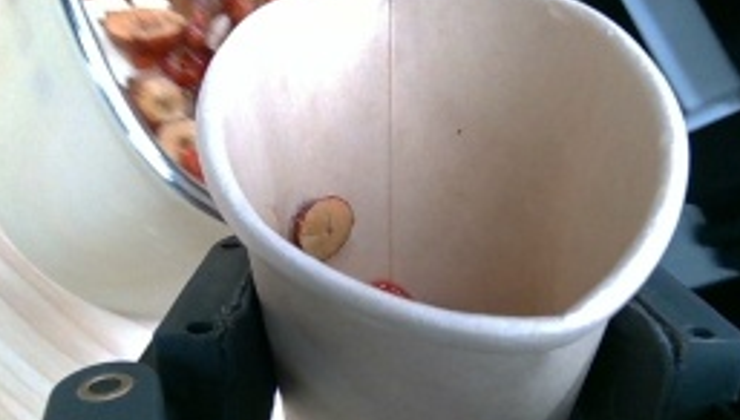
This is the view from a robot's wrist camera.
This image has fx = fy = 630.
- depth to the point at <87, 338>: 8.9 in.
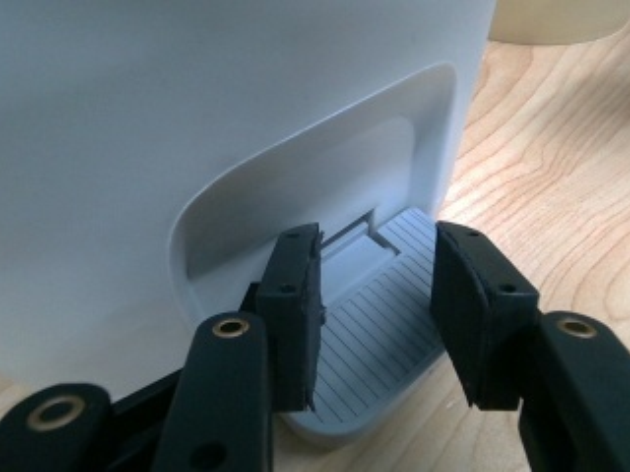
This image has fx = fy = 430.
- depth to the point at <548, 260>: 5.6 in.
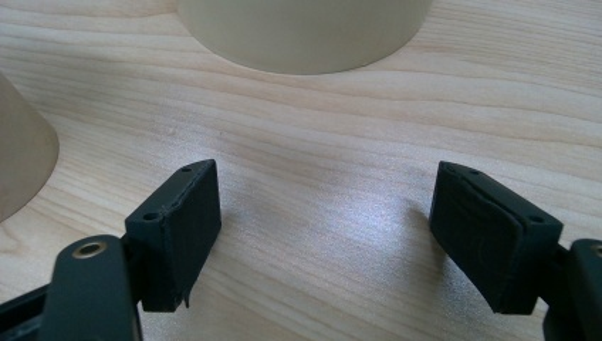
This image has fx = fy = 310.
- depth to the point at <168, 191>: 2.9 in.
